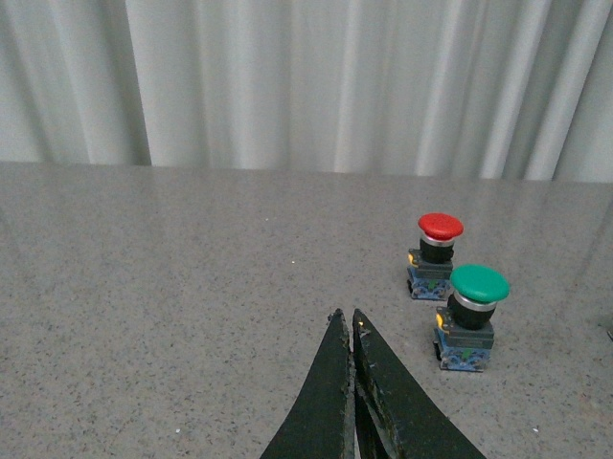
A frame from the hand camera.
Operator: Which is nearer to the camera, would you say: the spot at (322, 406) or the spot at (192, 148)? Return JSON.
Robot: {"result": "spot at (322, 406)"}
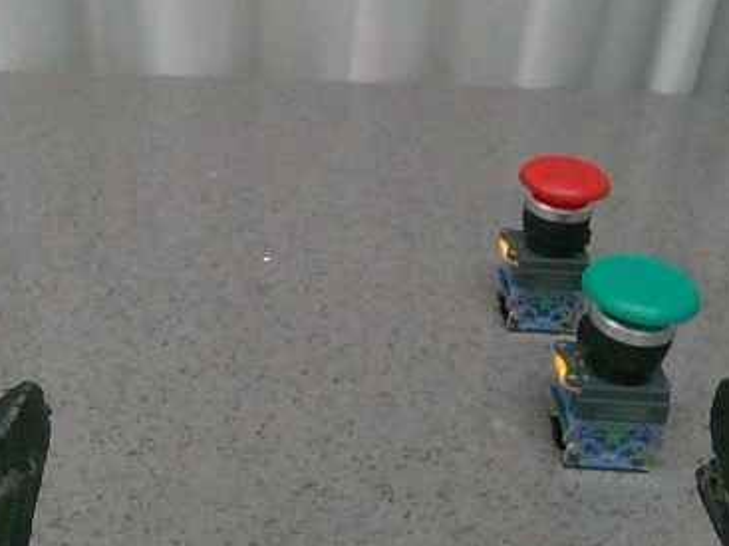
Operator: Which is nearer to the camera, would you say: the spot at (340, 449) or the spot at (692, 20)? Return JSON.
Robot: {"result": "spot at (340, 449)"}
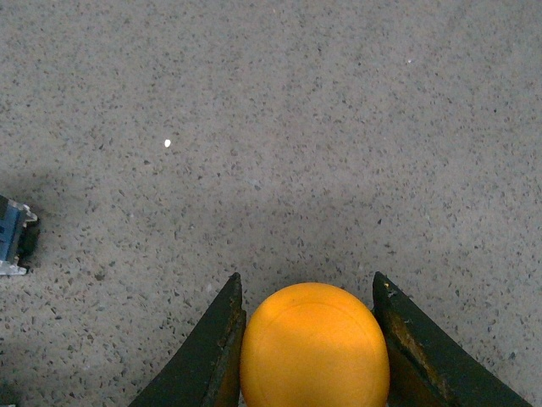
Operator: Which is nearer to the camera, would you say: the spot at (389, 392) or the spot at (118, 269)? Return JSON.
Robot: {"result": "spot at (389, 392)"}
